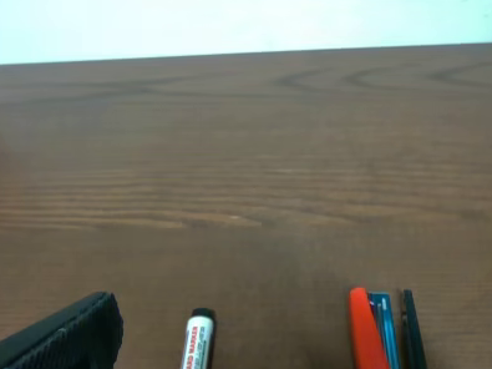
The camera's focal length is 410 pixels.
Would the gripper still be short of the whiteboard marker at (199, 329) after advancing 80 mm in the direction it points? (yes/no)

yes

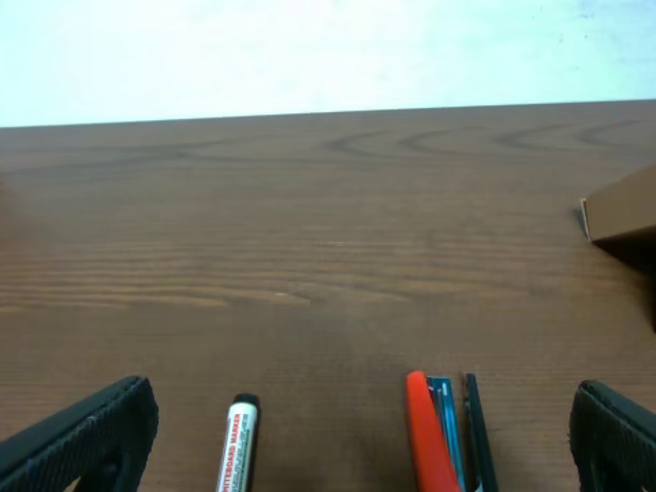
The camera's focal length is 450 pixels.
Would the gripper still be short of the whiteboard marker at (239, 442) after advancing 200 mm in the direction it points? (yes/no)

no

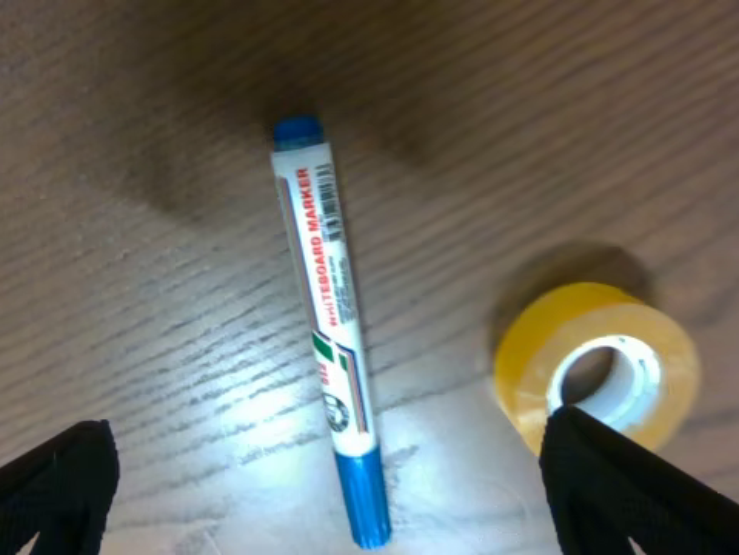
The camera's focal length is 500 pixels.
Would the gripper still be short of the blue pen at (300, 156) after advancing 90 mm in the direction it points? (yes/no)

no

